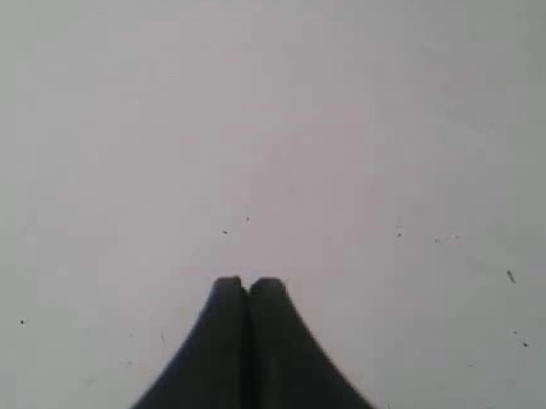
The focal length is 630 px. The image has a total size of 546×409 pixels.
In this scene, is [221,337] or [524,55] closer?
[221,337]

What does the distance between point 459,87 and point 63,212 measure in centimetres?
27.6

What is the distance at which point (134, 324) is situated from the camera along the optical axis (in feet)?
0.920

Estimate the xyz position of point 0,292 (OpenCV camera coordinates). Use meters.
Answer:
(-0.126, 0.041, 0.290)

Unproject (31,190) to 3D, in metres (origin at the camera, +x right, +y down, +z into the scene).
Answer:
(-0.133, -0.008, 0.341)

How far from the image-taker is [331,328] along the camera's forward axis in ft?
0.931

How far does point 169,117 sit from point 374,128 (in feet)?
0.428

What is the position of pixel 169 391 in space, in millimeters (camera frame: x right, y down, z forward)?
(-13, 23, 80)

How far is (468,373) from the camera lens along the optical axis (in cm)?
27.2

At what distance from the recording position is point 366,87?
43.3 centimetres

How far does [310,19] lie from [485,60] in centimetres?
13.8

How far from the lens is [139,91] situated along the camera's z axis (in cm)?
41.8

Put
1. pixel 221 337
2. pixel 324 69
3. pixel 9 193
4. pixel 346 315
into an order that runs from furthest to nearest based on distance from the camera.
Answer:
1. pixel 324 69
2. pixel 9 193
3. pixel 346 315
4. pixel 221 337

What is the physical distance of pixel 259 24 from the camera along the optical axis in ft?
1.628

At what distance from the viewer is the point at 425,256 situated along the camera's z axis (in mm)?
319

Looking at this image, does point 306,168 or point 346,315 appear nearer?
point 346,315

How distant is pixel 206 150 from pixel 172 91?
70 millimetres

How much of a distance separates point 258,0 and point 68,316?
1.124 feet

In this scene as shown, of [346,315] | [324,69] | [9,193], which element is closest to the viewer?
[346,315]

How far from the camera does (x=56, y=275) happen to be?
29.9cm

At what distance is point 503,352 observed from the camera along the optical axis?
281mm

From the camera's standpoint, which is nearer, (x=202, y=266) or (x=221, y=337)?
(x=221, y=337)

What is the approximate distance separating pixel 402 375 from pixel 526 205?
0.136 meters
